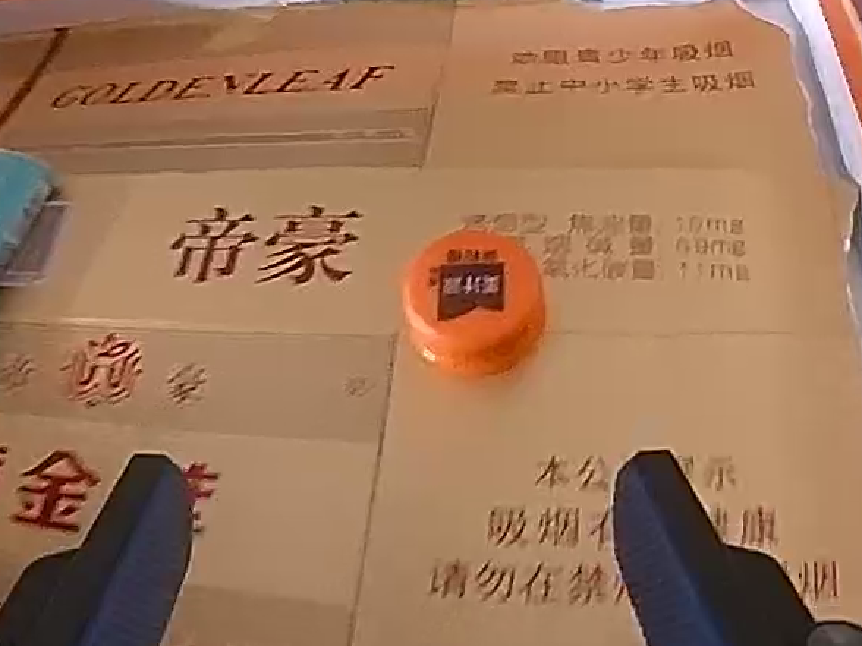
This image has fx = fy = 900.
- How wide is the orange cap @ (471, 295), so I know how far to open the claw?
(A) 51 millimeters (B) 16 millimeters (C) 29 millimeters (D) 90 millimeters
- (C) 29 millimeters
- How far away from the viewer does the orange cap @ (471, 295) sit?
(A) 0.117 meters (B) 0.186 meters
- (B) 0.186 meters
